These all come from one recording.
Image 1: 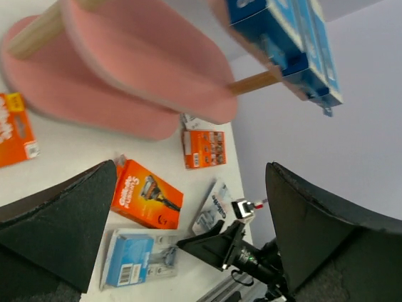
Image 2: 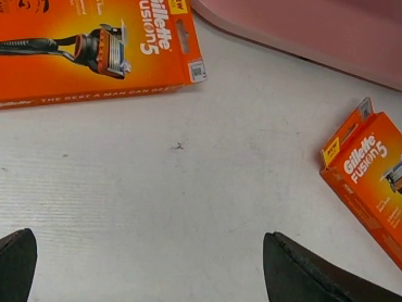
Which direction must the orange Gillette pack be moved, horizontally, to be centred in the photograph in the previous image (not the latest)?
right
